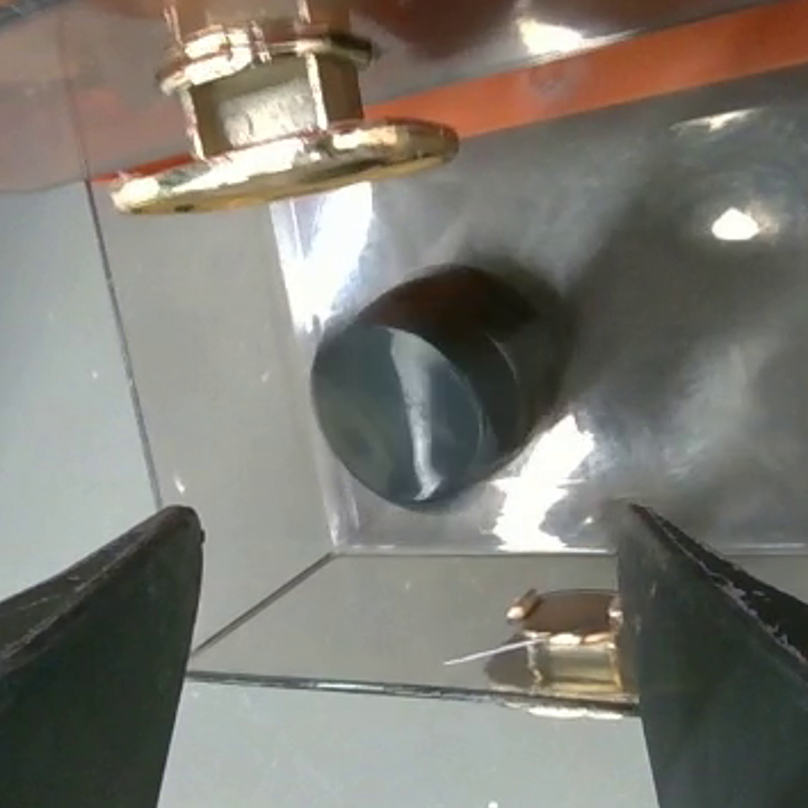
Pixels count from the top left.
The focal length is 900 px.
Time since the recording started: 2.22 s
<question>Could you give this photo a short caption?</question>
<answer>Dark cylinder in a clear-sided box</answer>
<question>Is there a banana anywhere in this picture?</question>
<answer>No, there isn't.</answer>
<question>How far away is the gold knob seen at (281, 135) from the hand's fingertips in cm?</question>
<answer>7 cm.</answer>
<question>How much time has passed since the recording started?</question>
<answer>2.22 s have passed since the recording started.</answer>
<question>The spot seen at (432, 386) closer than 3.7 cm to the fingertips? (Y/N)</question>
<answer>Y.</answer>
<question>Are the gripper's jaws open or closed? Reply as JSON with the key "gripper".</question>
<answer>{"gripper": "open"}</answer>
